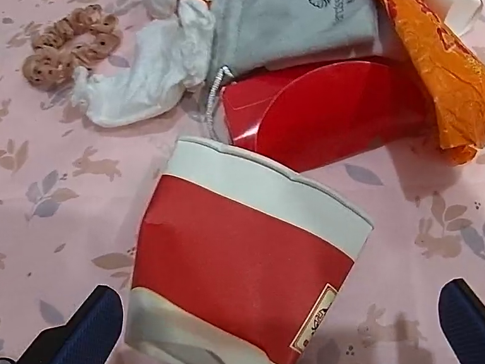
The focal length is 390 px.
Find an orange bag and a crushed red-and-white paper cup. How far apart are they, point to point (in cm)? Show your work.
Orange bag: pixel (434, 52), depth ≈ 14.9 cm
Crushed red-and-white paper cup: pixel (242, 266), depth ≈ 13.2 cm
Gap across the image ≈ 11.4 cm
Depth gap = 14.9 - 13.2 = 1.7 cm
Straight-line distance = sqrt(gap across the image^2 + depth gap^2) = sqrt(11.4^2 + 1.7^2) = 11.5 cm
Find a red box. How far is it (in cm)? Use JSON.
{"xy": [327, 115], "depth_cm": 17.4}
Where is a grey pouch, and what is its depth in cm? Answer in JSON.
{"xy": [295, 20], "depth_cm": 18.3}
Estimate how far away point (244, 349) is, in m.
0.12
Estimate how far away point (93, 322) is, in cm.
9.0
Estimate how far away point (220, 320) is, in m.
0.12
